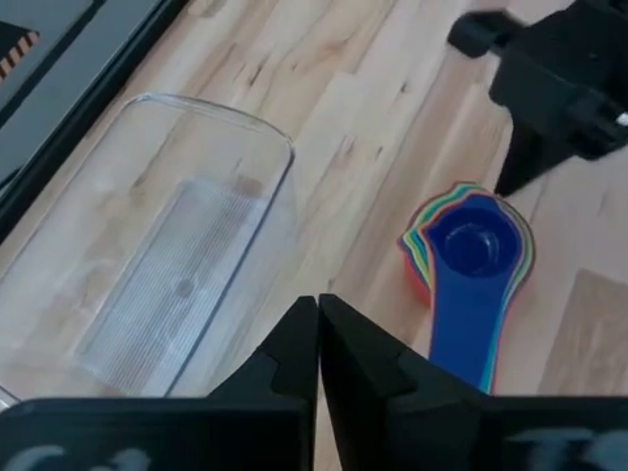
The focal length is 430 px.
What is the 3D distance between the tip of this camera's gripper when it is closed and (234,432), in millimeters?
75

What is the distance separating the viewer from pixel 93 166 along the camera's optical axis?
1.425 feet

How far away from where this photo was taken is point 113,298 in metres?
0.371

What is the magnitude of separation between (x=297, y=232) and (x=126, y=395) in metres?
0.206

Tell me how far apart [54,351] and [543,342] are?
400 mm

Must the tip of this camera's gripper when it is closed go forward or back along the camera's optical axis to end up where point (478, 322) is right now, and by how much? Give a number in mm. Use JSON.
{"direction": "forward", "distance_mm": 162}

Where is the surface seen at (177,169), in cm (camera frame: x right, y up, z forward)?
(-13.9, 6.7, 42.0)

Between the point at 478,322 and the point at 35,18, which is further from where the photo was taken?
the point at 35,18

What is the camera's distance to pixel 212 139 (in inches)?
16.94

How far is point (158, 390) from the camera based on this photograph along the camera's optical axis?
0.334m

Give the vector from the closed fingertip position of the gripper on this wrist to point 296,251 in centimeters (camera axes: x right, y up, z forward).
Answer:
(-1.6, 0.6, 26.0)

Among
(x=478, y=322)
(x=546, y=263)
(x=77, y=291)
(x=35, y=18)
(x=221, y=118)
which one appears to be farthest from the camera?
(x=35, y=18)

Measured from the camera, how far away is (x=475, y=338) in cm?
26.9

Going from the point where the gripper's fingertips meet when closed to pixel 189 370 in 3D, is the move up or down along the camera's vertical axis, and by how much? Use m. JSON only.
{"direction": "down", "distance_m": 0.091}

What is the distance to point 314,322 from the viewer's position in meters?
0.086

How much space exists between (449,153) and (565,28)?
6.68 inches

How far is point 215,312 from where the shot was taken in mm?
354

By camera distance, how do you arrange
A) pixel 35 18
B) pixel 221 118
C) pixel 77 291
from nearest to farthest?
pixel 77 291, pixel 221 118, pixel 35 18

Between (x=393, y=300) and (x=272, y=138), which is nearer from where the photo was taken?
(x=393, y=300)

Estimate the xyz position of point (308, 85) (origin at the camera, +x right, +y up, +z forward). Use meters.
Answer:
(-0.007, 0.156, 0.444)

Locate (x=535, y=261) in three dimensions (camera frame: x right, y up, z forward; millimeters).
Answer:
(172, -20, 345)

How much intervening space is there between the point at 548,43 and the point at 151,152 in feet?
1.173

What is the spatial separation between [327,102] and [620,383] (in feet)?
1.086

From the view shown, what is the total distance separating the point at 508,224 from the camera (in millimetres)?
291

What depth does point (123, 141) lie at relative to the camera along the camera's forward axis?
0.443m

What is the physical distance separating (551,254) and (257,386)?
344 mm

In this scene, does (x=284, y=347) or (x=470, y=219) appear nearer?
(x=284, y=347)
